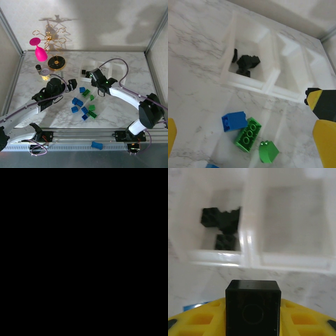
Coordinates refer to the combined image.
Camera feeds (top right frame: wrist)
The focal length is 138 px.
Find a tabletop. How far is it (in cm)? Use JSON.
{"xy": [173, 77], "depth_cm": 27.6}
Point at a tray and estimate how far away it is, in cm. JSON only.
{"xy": [271, 78], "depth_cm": 32.6}
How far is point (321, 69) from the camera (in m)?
0.473
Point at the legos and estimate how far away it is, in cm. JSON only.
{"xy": [248, 134], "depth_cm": 29.0}
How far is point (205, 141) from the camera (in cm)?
25.5
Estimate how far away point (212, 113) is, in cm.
28.3
